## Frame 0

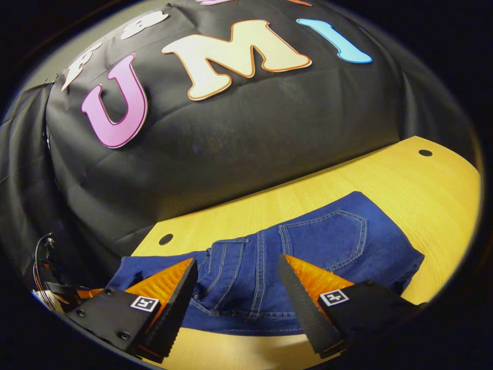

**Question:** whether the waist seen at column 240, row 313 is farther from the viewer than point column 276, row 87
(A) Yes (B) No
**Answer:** (B) No

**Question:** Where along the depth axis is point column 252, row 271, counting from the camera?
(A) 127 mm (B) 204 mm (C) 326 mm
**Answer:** (B) 204 mm

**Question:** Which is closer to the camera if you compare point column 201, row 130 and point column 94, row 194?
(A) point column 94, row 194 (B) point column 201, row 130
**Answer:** (B) point column 201, row 130

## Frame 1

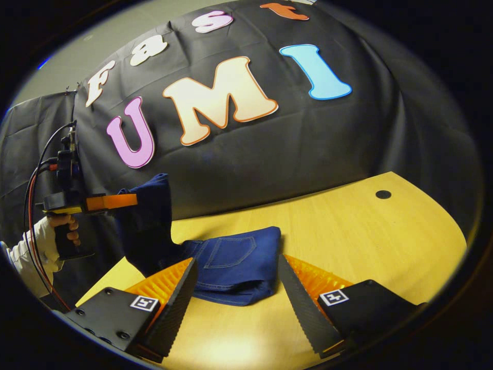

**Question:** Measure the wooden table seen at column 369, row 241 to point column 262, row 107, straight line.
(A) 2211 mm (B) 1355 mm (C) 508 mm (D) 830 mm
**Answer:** (C) 508 mm

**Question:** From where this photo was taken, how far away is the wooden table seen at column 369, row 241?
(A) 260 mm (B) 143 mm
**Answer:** (A) 260 mm

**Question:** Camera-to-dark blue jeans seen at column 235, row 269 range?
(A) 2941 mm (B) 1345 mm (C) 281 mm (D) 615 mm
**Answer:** (C) 281 mm

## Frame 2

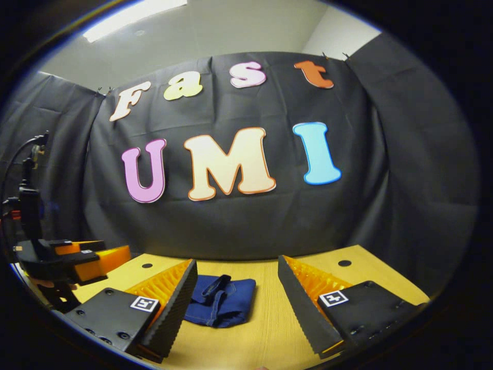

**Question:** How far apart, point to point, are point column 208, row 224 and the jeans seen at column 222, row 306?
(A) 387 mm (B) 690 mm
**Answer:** (A) 387 mm

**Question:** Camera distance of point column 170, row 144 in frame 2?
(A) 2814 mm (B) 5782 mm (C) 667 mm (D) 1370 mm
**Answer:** (C) 667 mm

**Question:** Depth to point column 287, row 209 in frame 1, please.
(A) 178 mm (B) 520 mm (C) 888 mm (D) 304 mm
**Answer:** (B) 520 mm

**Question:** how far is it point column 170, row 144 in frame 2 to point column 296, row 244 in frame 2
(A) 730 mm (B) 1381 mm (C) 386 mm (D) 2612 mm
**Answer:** (A) 730 mm

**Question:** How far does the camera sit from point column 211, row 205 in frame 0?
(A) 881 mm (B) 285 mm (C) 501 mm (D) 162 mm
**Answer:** (C) 501 mm

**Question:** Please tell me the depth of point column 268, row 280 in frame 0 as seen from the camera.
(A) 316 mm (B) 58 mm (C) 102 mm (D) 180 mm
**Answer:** (D) 180 mm

